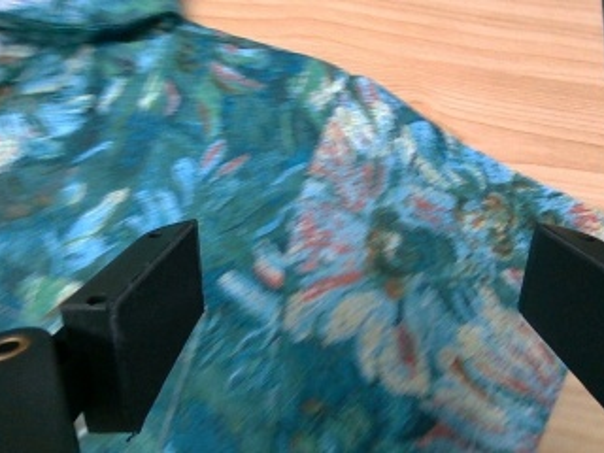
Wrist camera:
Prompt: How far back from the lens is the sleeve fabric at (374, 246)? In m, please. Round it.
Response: 0.15 m

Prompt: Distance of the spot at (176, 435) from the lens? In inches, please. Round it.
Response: 5 in

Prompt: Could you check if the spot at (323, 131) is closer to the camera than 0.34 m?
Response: yes

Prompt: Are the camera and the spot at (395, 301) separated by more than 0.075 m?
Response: yes

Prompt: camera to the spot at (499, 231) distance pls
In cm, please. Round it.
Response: 15 cm

